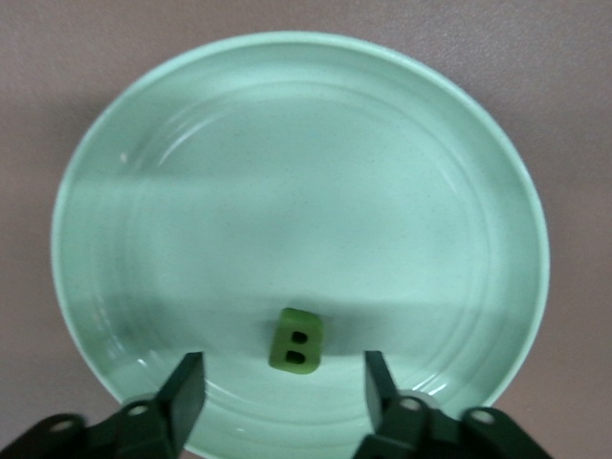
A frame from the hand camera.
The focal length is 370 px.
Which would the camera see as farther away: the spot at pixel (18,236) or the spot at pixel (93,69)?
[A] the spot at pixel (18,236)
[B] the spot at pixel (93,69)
A
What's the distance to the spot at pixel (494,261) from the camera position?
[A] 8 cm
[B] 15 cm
B
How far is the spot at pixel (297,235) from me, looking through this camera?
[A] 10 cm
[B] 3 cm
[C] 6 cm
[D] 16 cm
D
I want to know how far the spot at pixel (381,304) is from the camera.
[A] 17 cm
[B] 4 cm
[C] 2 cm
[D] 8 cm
A
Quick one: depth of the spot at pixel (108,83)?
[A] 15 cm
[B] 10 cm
A
